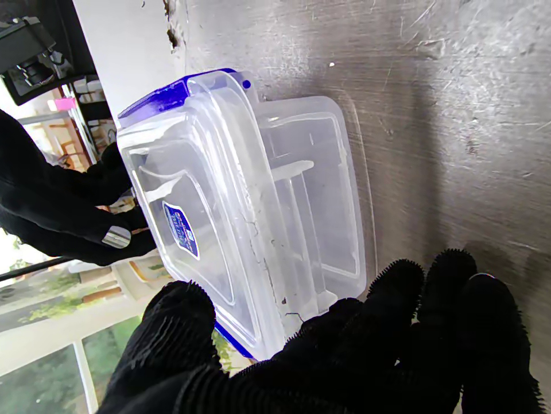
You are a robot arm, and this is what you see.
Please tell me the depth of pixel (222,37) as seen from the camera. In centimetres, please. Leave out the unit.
22
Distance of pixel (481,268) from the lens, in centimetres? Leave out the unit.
11
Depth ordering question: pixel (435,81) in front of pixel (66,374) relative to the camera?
yes
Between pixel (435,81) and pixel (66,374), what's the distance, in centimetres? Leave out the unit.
62
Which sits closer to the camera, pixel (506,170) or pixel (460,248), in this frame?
pixel (506,170)
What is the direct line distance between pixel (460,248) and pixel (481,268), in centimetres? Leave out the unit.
1
